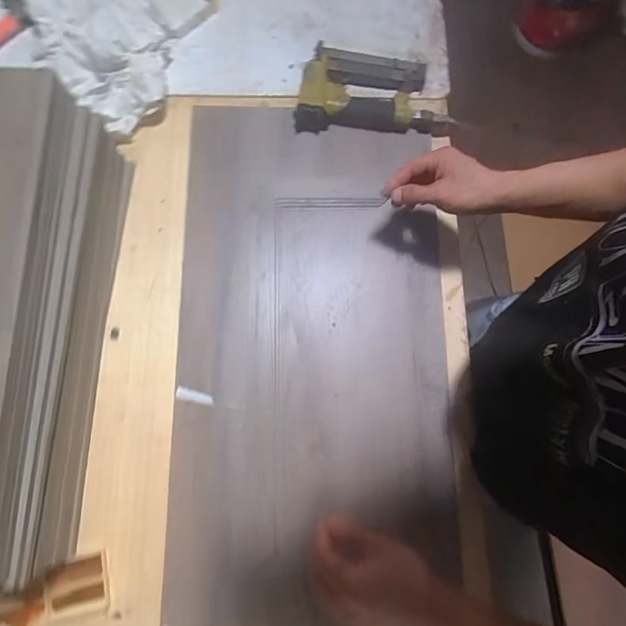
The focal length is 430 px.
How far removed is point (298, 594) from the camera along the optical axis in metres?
0.494

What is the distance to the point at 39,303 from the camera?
596 mm

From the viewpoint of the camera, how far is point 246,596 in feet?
1.599

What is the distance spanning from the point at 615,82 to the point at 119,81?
1842 millimetres

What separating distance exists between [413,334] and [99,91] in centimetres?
58.5

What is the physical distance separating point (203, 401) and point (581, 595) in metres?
0.890

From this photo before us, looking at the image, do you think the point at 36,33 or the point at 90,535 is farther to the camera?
the point at 36,33

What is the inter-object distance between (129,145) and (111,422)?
0.411m

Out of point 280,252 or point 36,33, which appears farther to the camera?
point 36,33

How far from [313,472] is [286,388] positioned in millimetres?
113

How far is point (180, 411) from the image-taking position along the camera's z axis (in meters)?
0.563

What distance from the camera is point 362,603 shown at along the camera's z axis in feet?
1.251

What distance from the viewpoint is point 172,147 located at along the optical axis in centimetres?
66.1

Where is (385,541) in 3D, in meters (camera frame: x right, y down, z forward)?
(0.071, 0.224, 0.417)

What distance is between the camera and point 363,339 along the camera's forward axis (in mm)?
589

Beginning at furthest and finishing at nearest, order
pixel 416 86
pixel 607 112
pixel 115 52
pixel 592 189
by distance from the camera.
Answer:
pixel 607 112 > pixel 416 86 > pixel 115 52 > pixel 592 189

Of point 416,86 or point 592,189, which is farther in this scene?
point 416,86

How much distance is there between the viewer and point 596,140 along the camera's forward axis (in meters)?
1.683

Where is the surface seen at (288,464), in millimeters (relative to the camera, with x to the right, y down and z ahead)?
(-32, 196, 550)

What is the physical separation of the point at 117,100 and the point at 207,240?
26.9cm

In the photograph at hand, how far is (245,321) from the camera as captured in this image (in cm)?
58.5

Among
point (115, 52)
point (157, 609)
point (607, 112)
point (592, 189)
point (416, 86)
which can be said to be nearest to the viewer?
point (592, 189)

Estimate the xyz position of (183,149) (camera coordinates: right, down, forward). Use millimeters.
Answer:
(-201, -254, 661)
